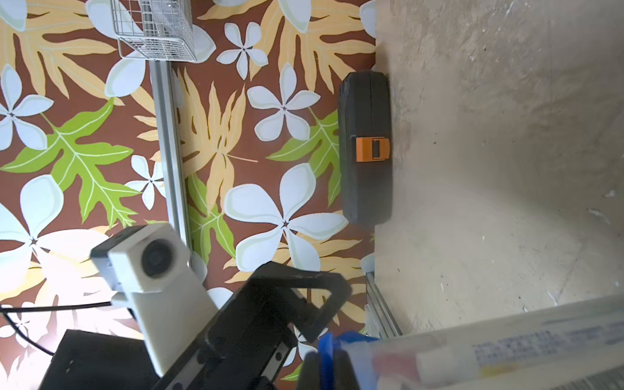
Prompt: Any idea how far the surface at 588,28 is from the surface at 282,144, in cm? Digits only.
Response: 52.6

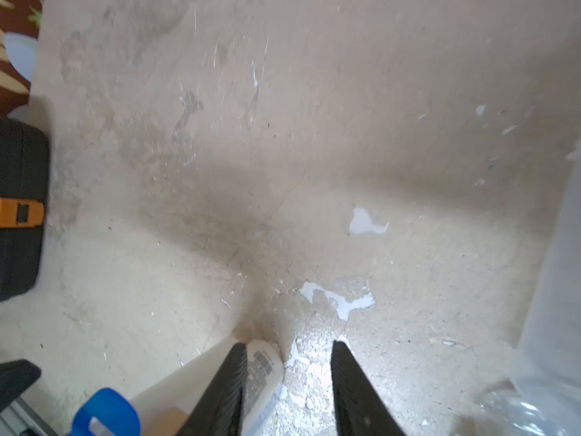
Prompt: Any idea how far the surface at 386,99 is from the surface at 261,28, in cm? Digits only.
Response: 14.5

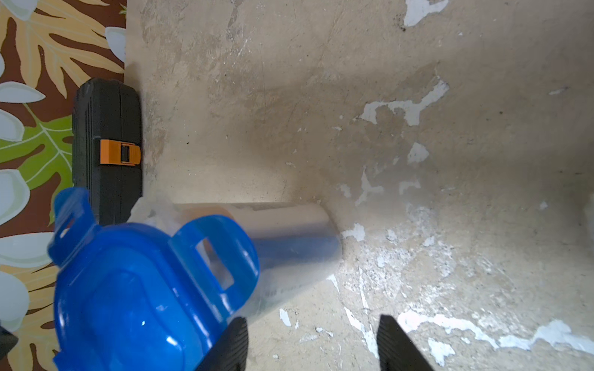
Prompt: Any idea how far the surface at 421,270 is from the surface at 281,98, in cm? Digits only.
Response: 19.5

